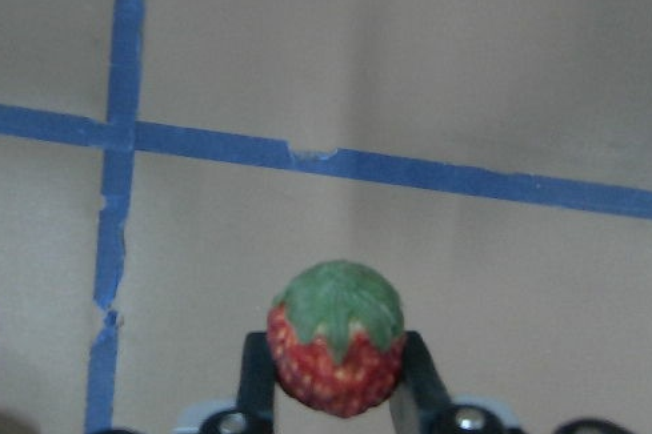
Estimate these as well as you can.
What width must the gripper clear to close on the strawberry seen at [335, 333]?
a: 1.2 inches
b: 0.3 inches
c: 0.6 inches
a
